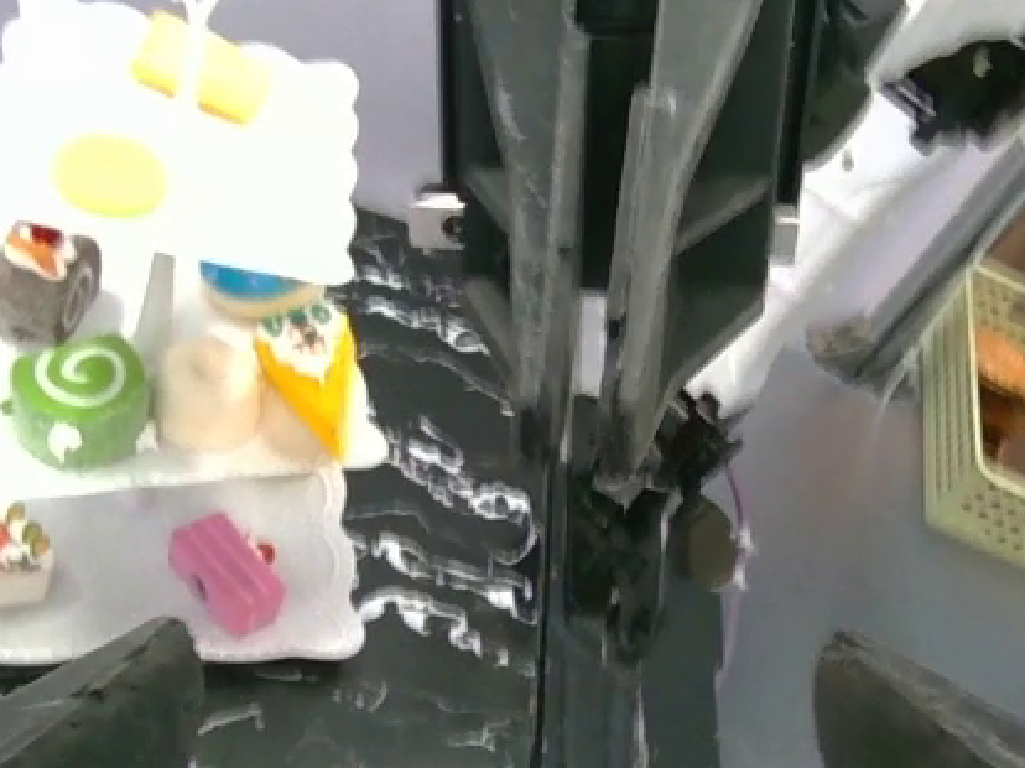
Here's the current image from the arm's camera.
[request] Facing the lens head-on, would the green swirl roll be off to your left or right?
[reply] right
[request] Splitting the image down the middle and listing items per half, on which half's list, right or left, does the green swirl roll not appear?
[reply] right
